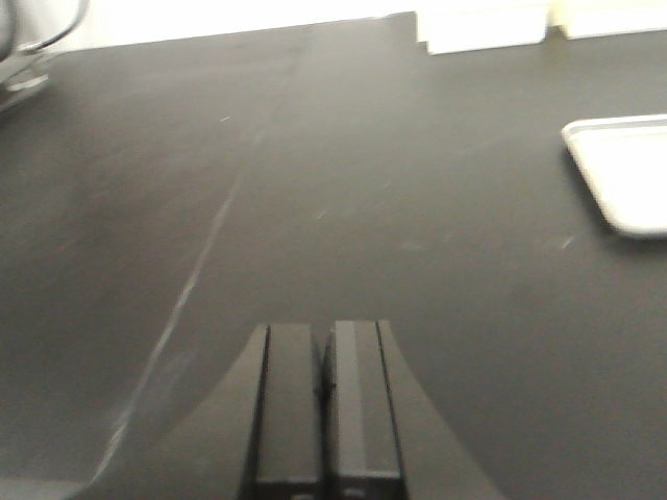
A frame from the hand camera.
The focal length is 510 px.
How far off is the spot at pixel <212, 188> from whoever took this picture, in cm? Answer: Around 44.8cm
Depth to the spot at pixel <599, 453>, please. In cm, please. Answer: Around 21.6cm
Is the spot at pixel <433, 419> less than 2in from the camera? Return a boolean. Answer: False
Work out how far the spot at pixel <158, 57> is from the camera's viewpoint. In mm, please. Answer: Around 811mm
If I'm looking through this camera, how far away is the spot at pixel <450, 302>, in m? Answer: Around 0.296m
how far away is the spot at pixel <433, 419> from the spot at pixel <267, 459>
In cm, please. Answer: Around 2.7cm
